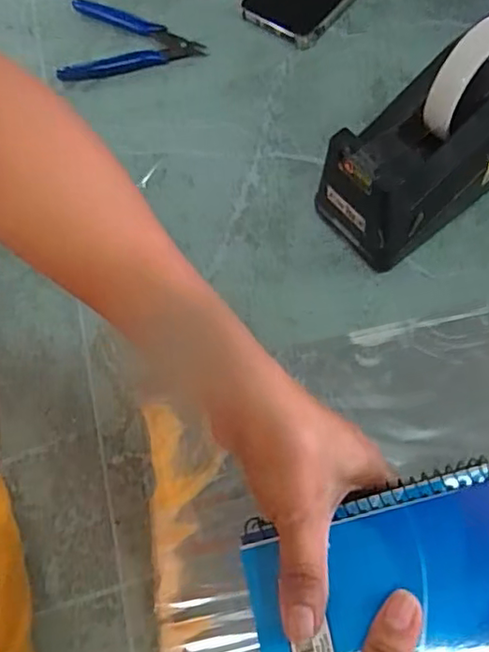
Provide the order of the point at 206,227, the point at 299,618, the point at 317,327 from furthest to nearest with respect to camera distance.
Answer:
the point at 206,227 → the point at 317,327 → the point at 299,618

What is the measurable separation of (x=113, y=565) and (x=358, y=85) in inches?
15.93

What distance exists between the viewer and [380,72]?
0.495m

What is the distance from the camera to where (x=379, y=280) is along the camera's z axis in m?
0.418

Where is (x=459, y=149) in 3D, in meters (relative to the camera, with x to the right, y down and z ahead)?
(0.141, -0.117, 0.365)

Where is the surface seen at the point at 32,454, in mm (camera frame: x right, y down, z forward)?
(-131, 79, 406)

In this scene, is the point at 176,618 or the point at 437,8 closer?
the point at 176,618

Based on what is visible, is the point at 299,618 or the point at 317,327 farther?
the point at 317,327

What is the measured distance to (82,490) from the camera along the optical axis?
0.396 m

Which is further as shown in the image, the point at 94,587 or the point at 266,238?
the point at 266,238

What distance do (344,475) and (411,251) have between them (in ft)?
0.625

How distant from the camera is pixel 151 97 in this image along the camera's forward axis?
50.9 centimetres

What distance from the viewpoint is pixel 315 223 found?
1.441ft

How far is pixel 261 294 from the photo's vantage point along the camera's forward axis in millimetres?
427

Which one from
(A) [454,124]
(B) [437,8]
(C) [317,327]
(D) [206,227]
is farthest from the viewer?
(B) [437,8]

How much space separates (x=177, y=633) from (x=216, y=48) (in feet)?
1.477

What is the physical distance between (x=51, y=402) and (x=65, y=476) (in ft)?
0.164

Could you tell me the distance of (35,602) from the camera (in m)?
0.371

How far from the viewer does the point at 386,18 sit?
52.0 cm

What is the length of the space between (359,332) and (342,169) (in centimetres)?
11.2

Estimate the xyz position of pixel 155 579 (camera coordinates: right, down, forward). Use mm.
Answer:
(-49, 147, 370)

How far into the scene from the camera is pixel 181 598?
0.368 metres

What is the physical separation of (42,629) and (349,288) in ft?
0.908
